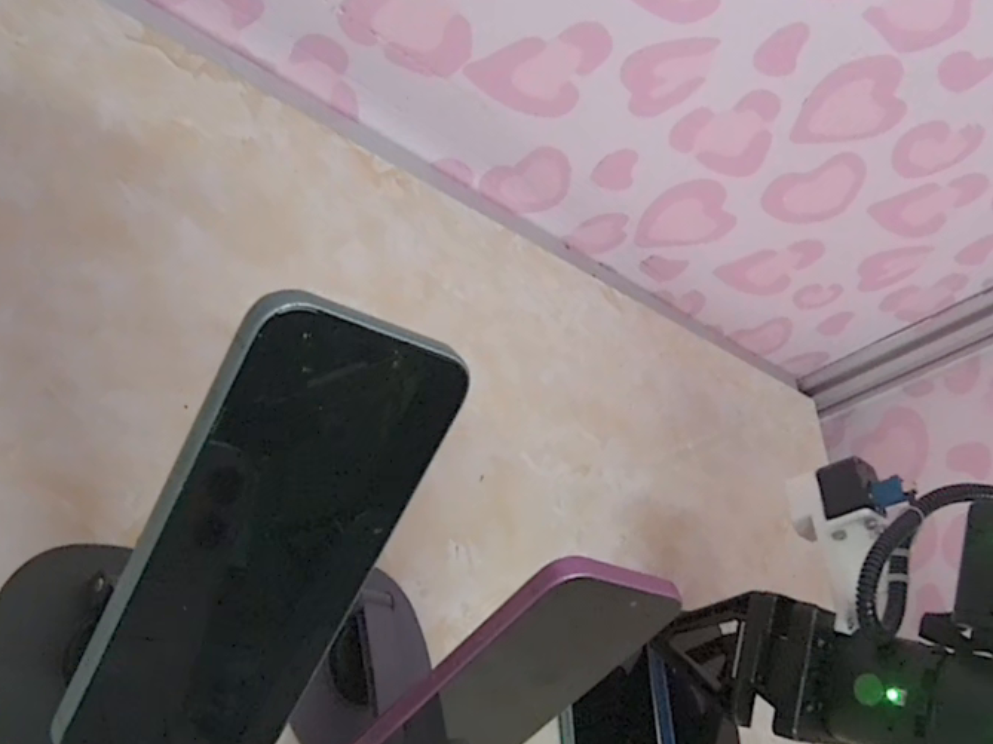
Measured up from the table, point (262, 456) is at 13.4cm.
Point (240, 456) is 13.3cm above the table.
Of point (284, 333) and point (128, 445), point (284, 333) is higher.
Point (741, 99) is 14.1cm above the table.
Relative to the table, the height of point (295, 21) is 1.7cm.
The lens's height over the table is 34.3cm.
